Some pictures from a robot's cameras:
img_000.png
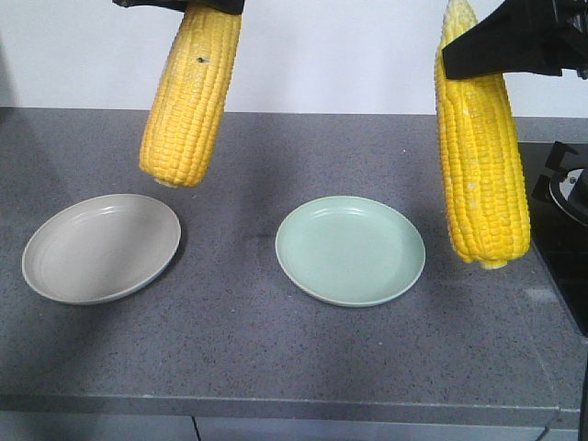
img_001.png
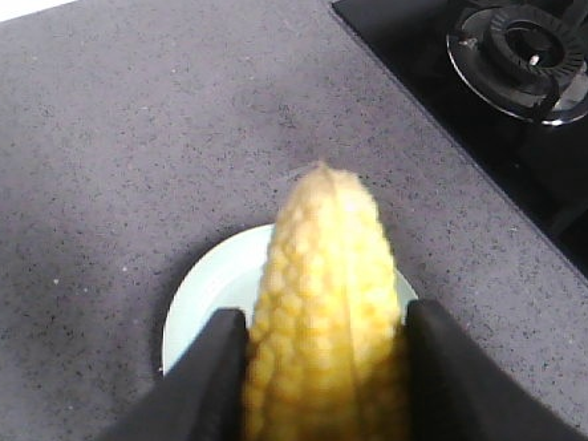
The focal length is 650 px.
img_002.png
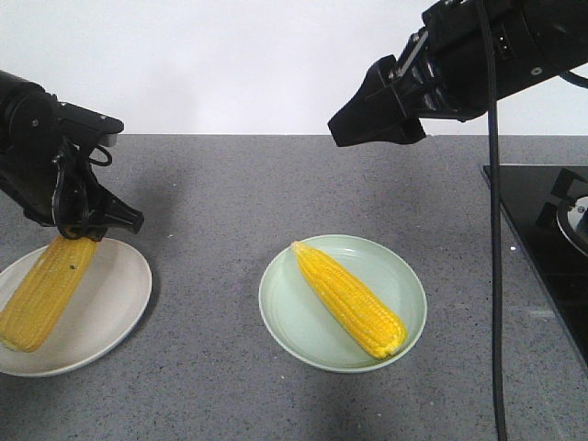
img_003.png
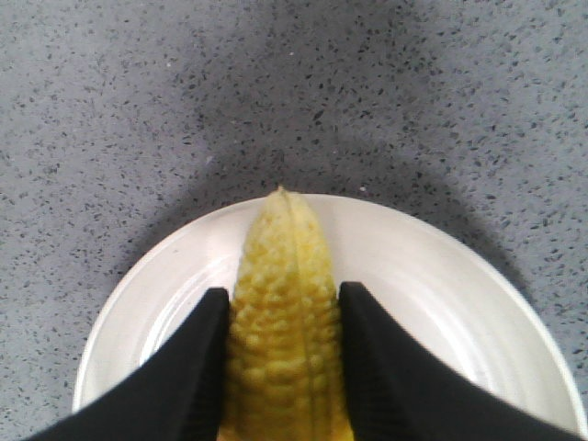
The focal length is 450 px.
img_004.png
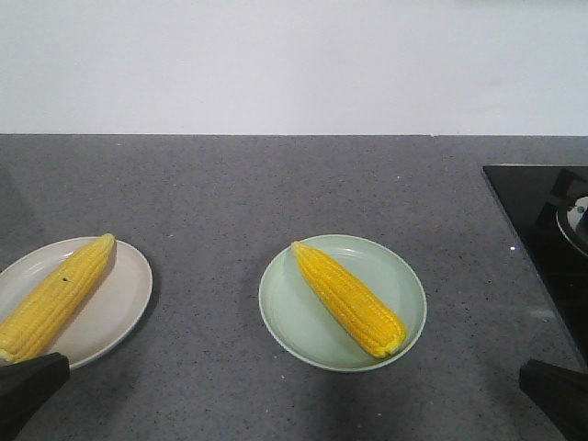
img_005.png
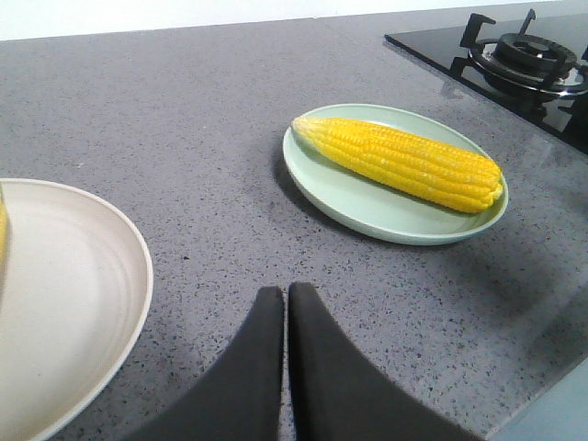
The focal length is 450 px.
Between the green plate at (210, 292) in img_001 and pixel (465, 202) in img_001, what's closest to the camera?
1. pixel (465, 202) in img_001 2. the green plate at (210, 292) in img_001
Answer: 2
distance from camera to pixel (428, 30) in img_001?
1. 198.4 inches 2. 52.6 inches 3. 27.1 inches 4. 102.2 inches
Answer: 3
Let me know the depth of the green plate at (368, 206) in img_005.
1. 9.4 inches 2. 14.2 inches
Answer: 2
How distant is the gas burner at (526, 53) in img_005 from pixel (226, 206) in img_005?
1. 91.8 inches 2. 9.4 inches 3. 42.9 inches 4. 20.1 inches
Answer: 4
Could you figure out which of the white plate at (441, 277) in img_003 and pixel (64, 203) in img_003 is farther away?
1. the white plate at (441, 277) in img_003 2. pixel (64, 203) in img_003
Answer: 2
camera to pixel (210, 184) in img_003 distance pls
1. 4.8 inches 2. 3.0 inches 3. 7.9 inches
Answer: 3
